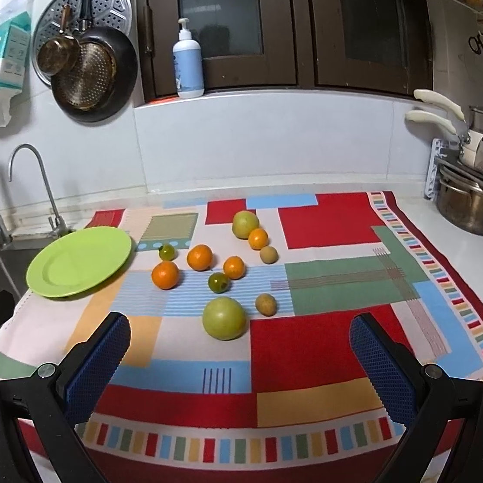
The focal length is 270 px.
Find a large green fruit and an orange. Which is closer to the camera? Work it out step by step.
Large green fruit: pixel (225, 320), depth ≈ 27.8 cm
Orange: pixel (198, 257), depth ≈ 39.5 cm
Comparison: 27.8 < 39.5
Closer to the camera: large green fruit
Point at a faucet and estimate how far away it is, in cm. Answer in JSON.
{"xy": [59, 228], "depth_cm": 54.1}
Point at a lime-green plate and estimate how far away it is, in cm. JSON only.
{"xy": [81, 259], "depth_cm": 44.7}
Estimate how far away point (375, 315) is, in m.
0.301
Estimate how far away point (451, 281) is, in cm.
32.5
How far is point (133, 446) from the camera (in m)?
0.176
